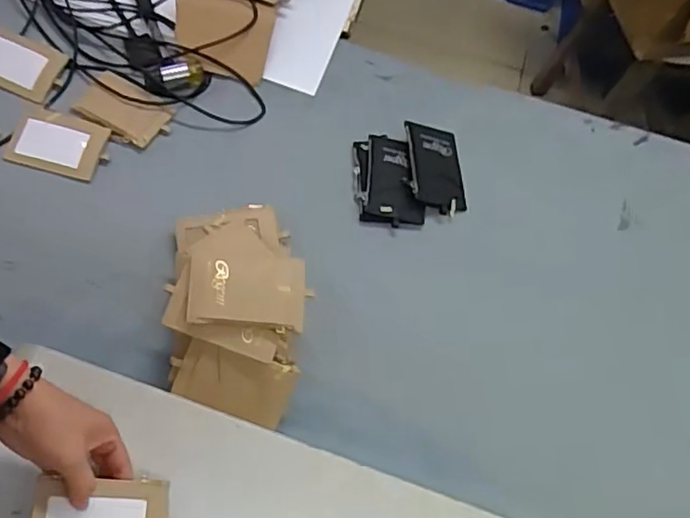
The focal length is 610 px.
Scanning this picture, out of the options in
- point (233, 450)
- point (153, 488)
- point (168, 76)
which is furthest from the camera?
point (168, 76)

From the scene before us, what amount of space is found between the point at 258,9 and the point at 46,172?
0.34 metres

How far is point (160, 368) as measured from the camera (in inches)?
23.76

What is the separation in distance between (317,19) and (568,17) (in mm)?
1321

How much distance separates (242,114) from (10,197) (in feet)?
0.96

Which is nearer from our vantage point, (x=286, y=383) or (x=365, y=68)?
(x=286, y=383)

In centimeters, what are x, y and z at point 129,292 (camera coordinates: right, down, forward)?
(-23.5, 3.6, 63.1)

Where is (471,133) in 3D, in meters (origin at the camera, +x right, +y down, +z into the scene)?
(0.152, -0.155, 0.804)

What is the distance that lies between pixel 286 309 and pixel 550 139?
0.44m

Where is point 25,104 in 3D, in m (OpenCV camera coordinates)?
(-0.385, -0.187, 0.691)

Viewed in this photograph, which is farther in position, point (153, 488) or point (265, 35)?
point (265, 35)

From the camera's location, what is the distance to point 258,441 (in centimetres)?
55.2

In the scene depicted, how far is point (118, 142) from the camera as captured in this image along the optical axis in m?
0.70

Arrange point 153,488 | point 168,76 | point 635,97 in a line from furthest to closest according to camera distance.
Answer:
point 635,97 → point 168,76 → point 153,488

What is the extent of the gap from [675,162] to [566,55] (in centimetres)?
104.8

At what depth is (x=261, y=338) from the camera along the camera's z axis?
0.56 m

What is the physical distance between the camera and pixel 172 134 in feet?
2.37

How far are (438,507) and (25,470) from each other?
37.4cm

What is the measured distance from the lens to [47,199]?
660mm

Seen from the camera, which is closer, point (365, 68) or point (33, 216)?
point (33, 216)

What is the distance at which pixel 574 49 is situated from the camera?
1.76 metres

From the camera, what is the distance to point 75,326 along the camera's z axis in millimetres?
603

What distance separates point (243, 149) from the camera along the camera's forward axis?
0.74 m
